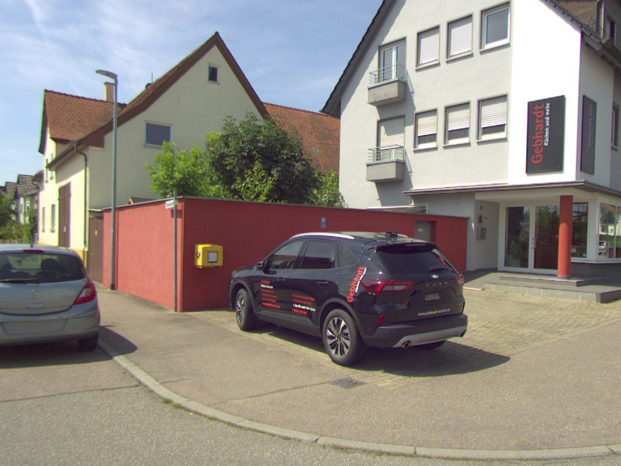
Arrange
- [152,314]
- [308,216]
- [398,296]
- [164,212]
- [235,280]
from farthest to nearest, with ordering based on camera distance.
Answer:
[308,216] → [164,212] → [152,314] → [235,280] → [398,296]

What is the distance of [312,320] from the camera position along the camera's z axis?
6918 millimetres

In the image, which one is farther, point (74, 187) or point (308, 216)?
point (74, 187)

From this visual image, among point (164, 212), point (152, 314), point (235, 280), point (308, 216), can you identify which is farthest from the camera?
point (308, 216)

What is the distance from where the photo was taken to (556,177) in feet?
45.0

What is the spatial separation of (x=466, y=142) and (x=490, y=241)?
10.7ft

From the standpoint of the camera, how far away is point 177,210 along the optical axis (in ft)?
35.4

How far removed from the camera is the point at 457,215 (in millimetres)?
15461

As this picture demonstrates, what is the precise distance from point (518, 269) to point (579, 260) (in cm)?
204

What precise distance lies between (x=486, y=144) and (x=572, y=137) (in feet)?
8.64

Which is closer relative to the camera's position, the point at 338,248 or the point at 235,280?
the point at 338,248

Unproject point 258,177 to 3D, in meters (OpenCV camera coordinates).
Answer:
(-1.32, -1.36, 12.54)

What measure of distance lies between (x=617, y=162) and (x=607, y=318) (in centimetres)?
835

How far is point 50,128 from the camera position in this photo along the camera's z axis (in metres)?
27.3

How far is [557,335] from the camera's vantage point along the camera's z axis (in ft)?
26.8

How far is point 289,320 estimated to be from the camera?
7231 mm

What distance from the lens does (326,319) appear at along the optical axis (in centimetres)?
662

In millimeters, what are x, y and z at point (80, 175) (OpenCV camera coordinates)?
(-9464, -2273, 20460)

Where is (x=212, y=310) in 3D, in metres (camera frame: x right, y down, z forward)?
(-2.08, 1.59, 10.46)

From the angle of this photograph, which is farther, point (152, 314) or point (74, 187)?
point (74, 187)

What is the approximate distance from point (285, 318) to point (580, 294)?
853 cm

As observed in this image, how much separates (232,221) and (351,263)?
17.3 ft

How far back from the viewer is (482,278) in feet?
48.7
